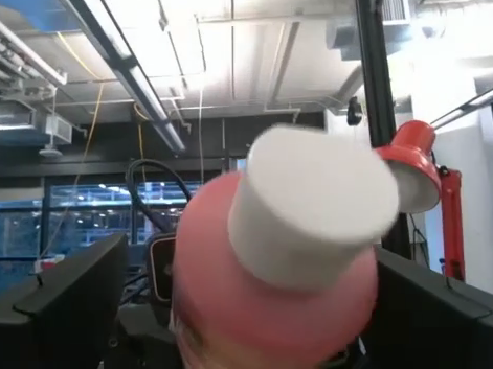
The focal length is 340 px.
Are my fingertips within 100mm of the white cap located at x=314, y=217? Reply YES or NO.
YES
